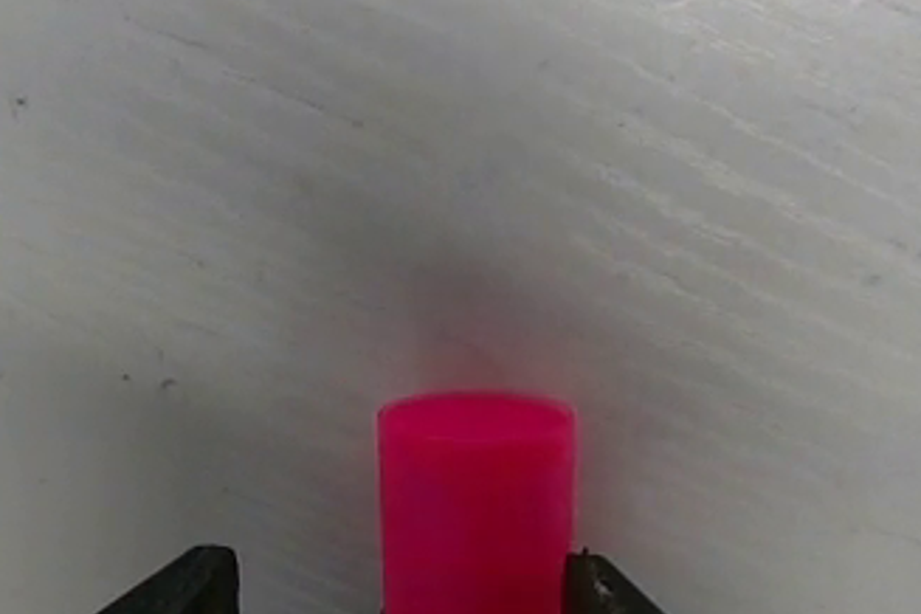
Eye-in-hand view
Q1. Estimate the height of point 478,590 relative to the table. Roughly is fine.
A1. 17 mm

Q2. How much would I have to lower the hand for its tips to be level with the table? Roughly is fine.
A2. 15 mm

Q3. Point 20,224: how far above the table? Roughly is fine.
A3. 0 mm

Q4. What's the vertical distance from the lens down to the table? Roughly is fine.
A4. 143 mm

